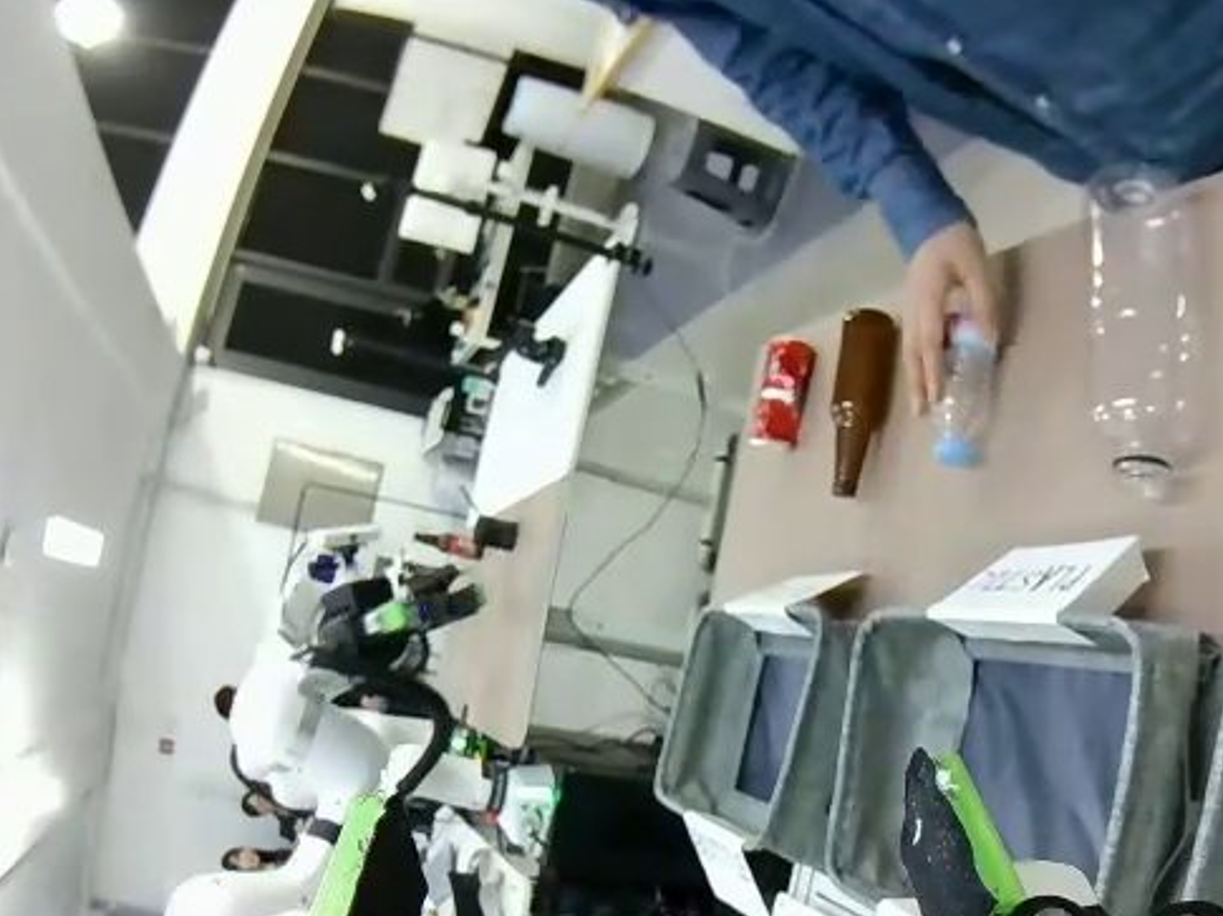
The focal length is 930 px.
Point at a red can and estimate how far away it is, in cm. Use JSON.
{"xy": [782, 389], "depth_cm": 104.6}
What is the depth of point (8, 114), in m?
2.00
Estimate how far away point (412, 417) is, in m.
5.74
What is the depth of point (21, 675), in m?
3.26
